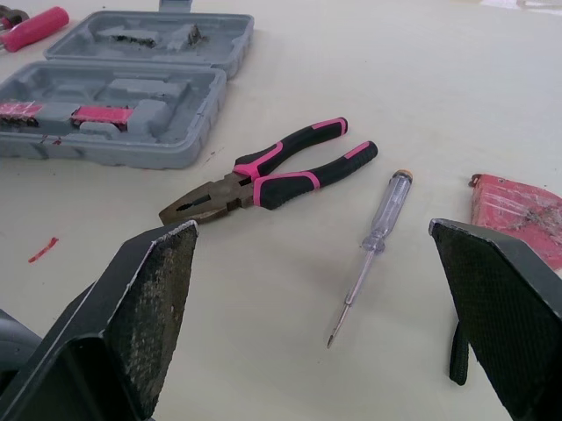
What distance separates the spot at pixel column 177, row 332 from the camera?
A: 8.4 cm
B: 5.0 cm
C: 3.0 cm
A
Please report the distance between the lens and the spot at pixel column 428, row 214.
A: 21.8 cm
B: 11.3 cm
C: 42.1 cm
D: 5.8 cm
A
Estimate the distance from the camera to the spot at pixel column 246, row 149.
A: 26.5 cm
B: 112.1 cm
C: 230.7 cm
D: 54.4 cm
A
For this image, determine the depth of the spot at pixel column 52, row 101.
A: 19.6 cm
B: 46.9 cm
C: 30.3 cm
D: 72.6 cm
C
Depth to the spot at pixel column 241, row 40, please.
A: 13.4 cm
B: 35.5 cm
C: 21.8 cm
B
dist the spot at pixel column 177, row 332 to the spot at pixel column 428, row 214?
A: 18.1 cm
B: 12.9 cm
A
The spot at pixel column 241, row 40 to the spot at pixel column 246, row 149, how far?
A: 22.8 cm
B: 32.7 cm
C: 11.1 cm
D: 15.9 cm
D
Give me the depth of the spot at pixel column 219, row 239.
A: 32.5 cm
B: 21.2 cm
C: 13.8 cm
B
